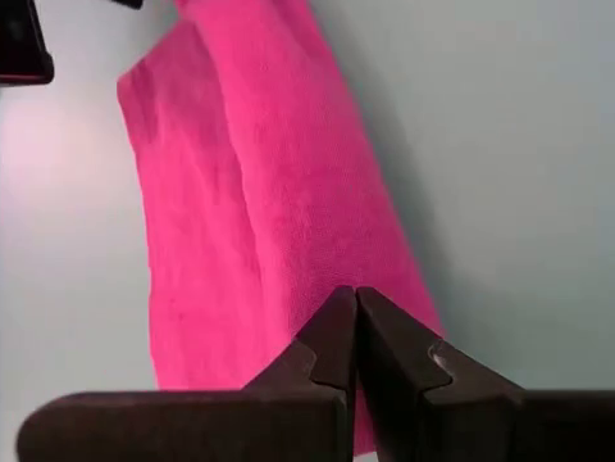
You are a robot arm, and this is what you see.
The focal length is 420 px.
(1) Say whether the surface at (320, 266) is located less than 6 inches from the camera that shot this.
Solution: yes
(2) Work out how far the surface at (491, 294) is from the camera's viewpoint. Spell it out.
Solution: five inches
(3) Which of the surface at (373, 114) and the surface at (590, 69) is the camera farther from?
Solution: the surface at (373, 114)
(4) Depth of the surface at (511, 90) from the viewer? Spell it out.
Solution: five inches
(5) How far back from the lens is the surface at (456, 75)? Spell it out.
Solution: five inches
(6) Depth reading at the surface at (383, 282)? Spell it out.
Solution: five inches
